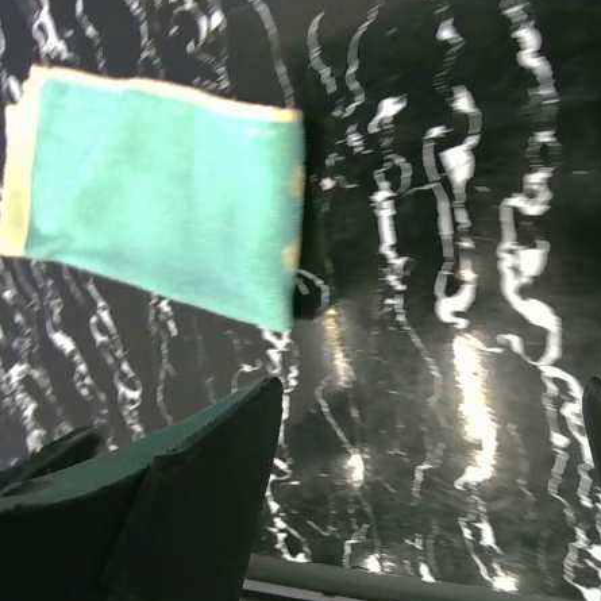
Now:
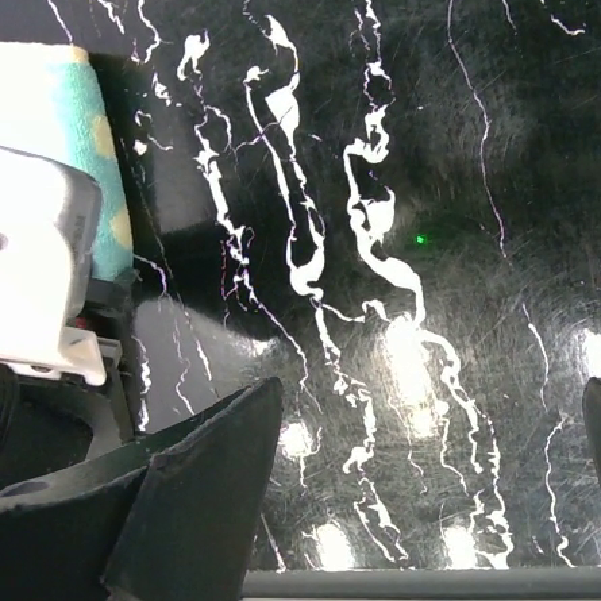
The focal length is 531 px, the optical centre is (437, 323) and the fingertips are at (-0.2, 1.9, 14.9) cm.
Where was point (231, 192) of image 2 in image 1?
[400, 228]
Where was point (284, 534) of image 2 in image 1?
[390, 539]
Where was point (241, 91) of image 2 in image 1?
[421, 145]
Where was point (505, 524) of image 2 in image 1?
out of view
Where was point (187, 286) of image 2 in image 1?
[344, 304]
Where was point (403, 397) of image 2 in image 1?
[523, 426]
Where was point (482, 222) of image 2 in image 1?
out of view
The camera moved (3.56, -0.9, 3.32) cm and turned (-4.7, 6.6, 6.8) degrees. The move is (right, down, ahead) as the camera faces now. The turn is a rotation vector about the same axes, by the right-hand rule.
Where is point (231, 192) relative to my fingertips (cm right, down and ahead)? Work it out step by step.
Match in image 1: (400, 228)
Lens distortion: small
Corrected for the turn = (400, 228) rotated by (4.7, -6.6, -6.8) degrees = (323, 189)
Disparity in x = 323 − 231 = 92 px
Pixels from centre = 323 − 437 = -114 px
Depth = (focal length × move right − pixels from centre × move ahead) / disparity = (531 × 3.56 − (-114) × 3.32) / 92 = (1890.36 − (-378.48)) / 92 = 2268.84 / 92 = 24.7 cm
Right of the camera = (x − centre x) × depth / focal length = (231 − 437) × 24.7 / 531 = -9.6 cm
Down from the camera = (y − centre y) × depth / focal length = (192 − 323) × 24.7 / 531 = -6.1 cm
From the fingertips = (right, down, depth) − fingertips = (-9.6, -6.1, 24.7) − (-0.2, 1.9, 14.9) = (-9.4, -8.0, 9.8) cm
Between the fingers? no
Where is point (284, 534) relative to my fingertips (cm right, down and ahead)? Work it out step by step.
Match in image 1: (390, 539)
Lens distortion: small
Corrected for the turn = (390, 539) rotated by (4.7, -6.6, -6.8) degrees = (353, 500)
Disparity in x = 353 − 284 = 69 px
Pixels from centre = 353 − 437 = -84 px
Depth = (focal length × move right − pixels from centre × move ahead) / disparity = (531 × 3.56 − (-84) × 3.32) / 69 = (1890.36 − (-278.88)) / 69 = 2169.24 / 69 = 31.4 cm
Right of the camera = (x − centre x) × depth / focal length = (284 − 437) × 31.4 / 531 = -9.0 cm
Down from the camera = (y − centre y) × depth / focal length = (534 − 323) × 31.4 / 531 = 12.5 cm
From the fingertips = (right, down, depth) − fingertips = (-9.0, 12.5, 31.4) − (-0.2, 1.9, 14.9) = (-8.8, 10.6, 16.5) cm
Between the fingers? no
